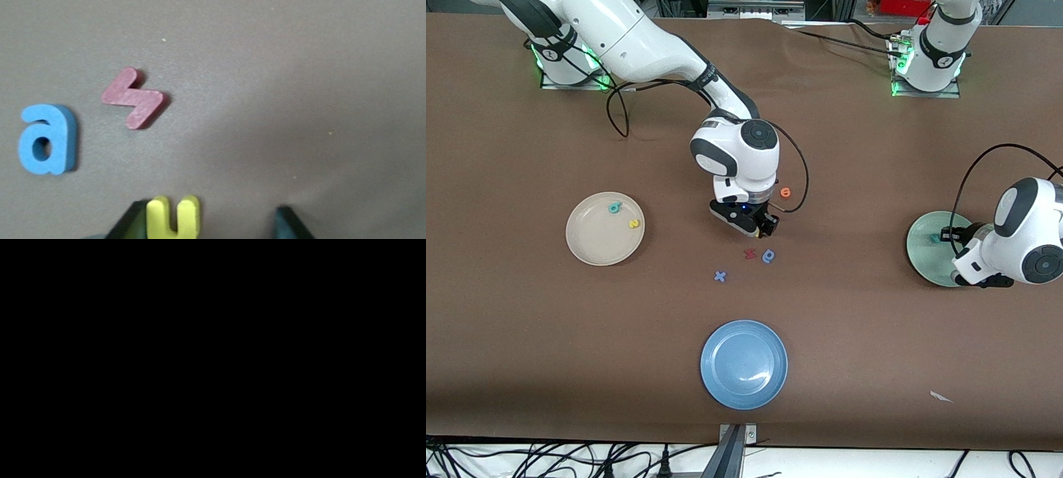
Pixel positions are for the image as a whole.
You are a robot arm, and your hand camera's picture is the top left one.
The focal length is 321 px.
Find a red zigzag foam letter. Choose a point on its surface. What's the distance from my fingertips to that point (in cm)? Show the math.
Where the fingertips would meet: at (216, 216), depth ≈ 16.4 cm
Red zigzag foam letter: at (134, 97), depth ≈ 14.9 cm
Forward = object depth - fingertip depth = 14.9 - 16.4 = -1.5 cm
Right of the fingertips ≈ -3.7 cm
Down from the fingertips ≈ -6.1 cm
Straight-line distance = √(forward² + right² + down²) = √((-1.5)² + (-3.7)² + (-6.1)²) = 7.3 cm
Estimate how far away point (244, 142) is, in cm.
15.2
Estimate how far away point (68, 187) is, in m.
0.157
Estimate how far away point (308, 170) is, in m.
0.150
